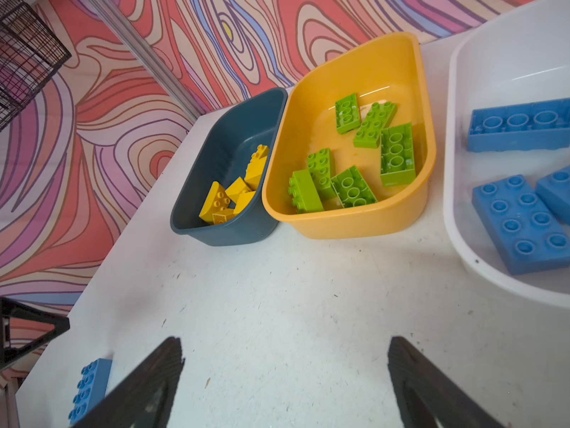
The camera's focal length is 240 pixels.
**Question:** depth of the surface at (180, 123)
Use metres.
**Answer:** 0.736 m

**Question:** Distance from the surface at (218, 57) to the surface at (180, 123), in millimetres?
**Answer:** 247 mm

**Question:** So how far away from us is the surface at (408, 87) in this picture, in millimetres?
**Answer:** 311 mm

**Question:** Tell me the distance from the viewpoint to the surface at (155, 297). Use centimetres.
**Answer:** 37.3 cm

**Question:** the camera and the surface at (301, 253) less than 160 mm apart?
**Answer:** nope

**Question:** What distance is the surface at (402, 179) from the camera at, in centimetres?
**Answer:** 24.2 cm

